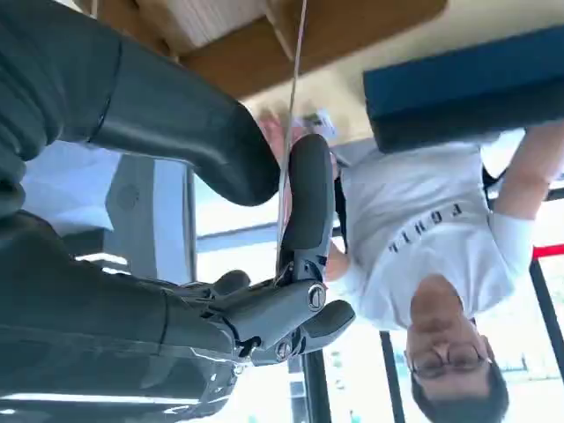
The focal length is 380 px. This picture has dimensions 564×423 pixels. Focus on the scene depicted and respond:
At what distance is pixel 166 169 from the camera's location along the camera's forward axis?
1398mm

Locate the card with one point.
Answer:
[291,107]

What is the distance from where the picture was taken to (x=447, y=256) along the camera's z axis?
0.795 m

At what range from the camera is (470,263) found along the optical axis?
0.781 m

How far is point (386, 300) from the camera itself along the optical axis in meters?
0.840

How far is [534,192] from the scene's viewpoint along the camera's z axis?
2.293 feet

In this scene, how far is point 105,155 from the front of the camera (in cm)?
187.2

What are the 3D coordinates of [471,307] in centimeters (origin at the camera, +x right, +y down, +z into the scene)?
(39.2, 20.1, 78.0)

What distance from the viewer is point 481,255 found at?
77.5cm

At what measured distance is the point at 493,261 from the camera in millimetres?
770

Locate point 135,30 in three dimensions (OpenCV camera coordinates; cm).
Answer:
(-10.7, -13.2, 27.9)
